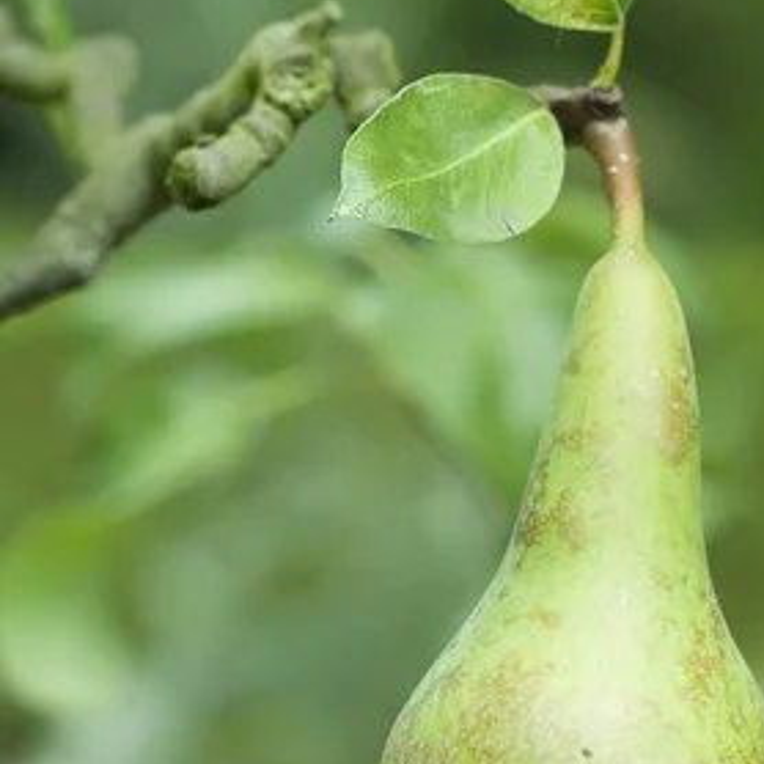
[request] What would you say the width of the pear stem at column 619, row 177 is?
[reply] 6 millimeters
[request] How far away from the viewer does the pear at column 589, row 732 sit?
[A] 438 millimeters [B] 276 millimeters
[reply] [A]
